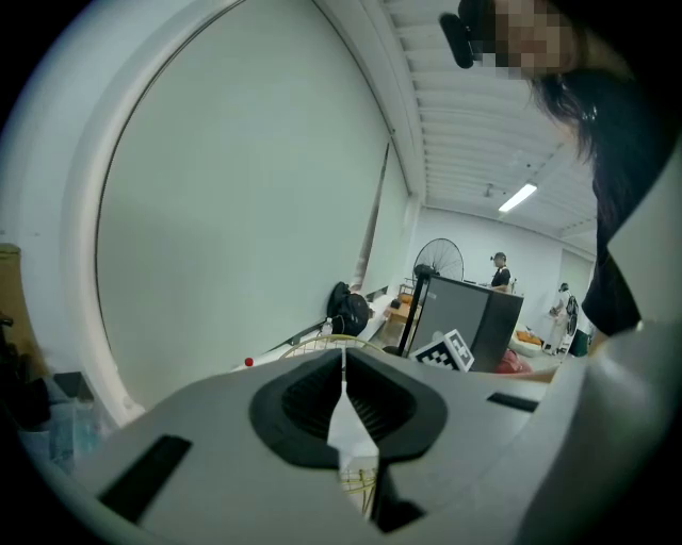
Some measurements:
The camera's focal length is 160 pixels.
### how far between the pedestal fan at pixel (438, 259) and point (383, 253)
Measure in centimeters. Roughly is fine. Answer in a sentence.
A string stretched from the pedestal fan at pixel (438, 259) to point (383, 253) would measure 78 centimeters.

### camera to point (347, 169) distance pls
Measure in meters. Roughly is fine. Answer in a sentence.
Seen from the camera, point (347, 169) lies at a depth of 0.98 meters.

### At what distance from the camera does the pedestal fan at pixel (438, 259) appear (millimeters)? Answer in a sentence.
The camera sees the pedestal fan at pixel (438, 259) at a depth of 1482 millimeters.

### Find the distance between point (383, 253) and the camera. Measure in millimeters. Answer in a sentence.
The range from the camera to point (383, 253) is 2129 millimeters.

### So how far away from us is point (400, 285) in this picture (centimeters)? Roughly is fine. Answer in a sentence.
The range from the camera to point (400, 285) is 297 centimeters.

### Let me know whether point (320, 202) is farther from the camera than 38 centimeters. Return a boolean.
true

